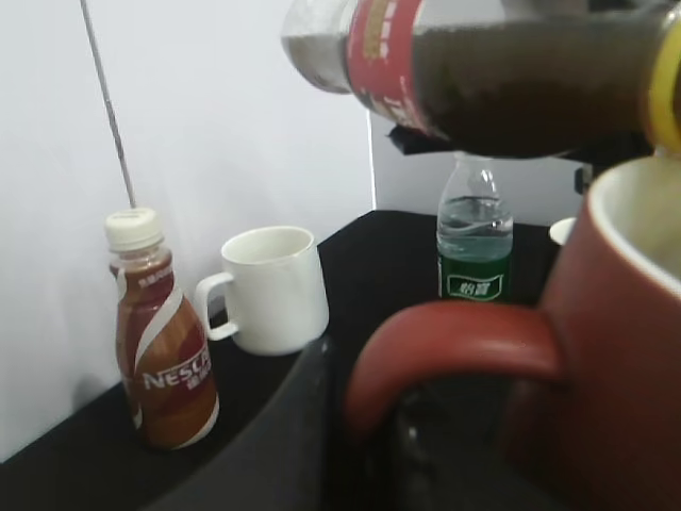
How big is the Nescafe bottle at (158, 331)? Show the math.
Real size ~ 16.1 cm
Edges: (134, 210), (181, 448)
Size in pixels = sqrt((181 - 134)**2 + (448 - 210)**2) = 243 px
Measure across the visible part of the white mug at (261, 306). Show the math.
Real size ~ 11.4 cm
Edges: (249, 231), (270, 354)
Size in pixels = sqrt((270 - 249)**2 + (354 - 231)**2) = 125 px
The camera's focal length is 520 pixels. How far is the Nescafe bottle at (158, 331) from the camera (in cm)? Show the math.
Distance from the camera = focal length * real size / size in pixels = 520 * 16.1 / 243 = 34.5 cm
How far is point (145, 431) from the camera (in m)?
0.35
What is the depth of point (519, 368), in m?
0.07
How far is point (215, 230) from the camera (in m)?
0.51
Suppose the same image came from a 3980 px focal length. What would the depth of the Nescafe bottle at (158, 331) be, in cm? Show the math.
Distance from the camera = focal length * real size / size in pixels = 3980 * 16.1 / 243 = 263.7 cm
